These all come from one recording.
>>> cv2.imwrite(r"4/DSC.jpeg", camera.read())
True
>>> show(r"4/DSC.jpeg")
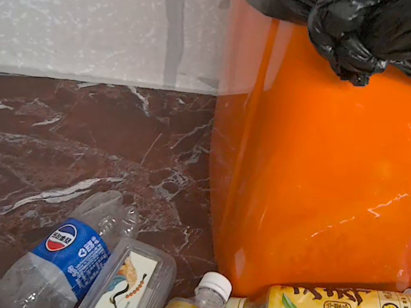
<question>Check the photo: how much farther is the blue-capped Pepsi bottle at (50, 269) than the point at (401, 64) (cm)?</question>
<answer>18.4</answer>
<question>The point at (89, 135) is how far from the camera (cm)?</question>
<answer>54.7</answer>
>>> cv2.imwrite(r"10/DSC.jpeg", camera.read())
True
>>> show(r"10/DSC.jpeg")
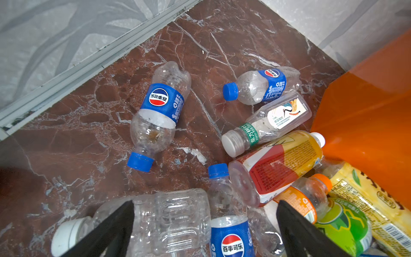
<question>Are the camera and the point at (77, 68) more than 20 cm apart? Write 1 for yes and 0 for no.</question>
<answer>1</answer>
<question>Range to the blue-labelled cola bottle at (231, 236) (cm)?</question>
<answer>16.9</answer>
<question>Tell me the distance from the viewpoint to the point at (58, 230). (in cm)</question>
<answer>14.9</answer>
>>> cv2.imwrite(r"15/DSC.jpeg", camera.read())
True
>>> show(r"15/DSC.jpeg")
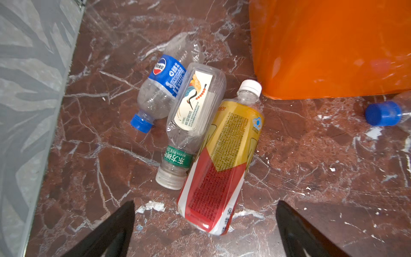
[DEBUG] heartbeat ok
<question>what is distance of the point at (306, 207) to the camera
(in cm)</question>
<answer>19.7</answer>
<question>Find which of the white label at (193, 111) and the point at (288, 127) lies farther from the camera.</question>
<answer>point at (288, 127)</answer>
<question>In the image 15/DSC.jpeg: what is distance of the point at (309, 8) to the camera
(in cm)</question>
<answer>10.0</answer>
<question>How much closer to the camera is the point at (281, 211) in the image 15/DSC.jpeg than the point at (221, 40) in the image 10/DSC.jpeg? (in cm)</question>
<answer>25.8</answer>
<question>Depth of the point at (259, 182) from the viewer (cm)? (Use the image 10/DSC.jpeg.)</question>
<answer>18.7</answer>
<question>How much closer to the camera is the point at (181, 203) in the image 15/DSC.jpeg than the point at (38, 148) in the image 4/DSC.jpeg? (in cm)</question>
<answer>36.3</answer>
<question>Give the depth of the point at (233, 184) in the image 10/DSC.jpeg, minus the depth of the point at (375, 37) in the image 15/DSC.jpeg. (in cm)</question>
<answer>9.8</answer>
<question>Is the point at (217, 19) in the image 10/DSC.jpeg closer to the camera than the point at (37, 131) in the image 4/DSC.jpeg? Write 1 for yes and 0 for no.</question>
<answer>1</answer>
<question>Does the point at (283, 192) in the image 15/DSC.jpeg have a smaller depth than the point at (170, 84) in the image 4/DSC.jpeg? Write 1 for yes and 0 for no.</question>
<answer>1</answer>
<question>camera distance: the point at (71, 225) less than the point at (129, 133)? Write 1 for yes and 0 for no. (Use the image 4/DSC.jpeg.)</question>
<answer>1</answer>
